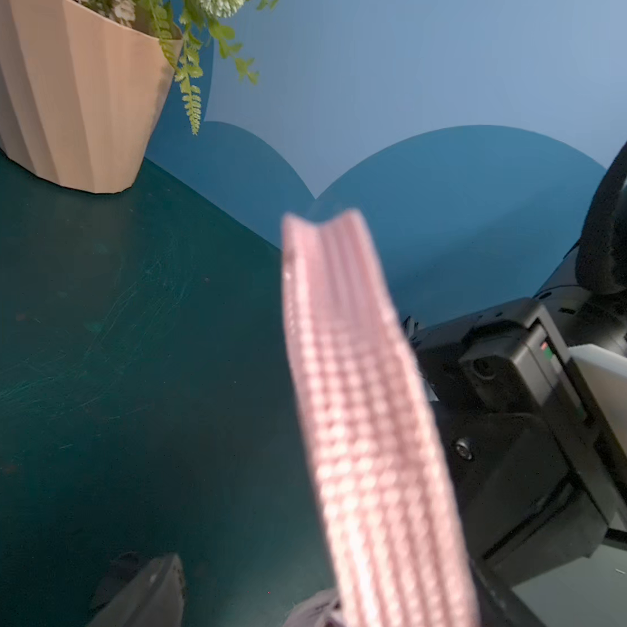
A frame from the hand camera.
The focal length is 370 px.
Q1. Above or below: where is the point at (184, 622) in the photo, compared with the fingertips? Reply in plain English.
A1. In the photo, the point at (184, 622) is below the fingertips.

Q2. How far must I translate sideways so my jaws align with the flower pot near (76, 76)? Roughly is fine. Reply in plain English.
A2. It comes to 9 inches to the left.

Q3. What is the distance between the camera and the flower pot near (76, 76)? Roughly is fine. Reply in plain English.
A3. The camera is 14 inches from the flower pot near (76, 76).

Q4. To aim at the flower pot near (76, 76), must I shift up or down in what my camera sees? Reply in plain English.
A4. Up.

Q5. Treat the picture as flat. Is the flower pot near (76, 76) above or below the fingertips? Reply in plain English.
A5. In the picture, the flower pot near (76, 76) is above the fingertips.

